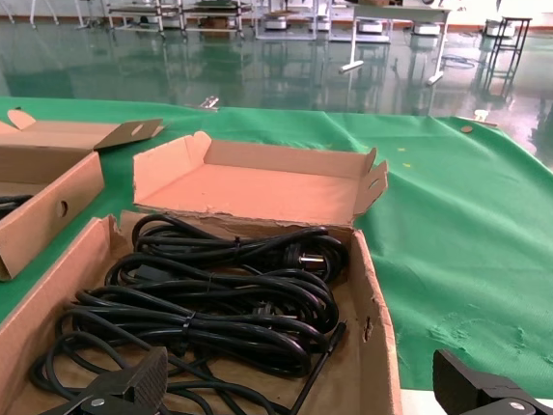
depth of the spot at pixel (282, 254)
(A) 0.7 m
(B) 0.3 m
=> (B)
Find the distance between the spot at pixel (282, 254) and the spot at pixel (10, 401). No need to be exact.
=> 0.2 m
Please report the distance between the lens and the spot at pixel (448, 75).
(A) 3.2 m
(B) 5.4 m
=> (A)
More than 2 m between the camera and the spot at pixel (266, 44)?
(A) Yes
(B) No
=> (A)
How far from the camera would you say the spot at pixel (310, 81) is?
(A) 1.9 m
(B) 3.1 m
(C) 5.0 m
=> (B)
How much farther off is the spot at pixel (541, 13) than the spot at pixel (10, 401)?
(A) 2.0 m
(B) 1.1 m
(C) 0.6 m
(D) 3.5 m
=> (D)
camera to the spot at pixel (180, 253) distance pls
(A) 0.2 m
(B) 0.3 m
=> (B)
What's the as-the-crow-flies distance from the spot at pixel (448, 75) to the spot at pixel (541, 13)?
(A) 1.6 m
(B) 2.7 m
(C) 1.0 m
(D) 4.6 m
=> (A)
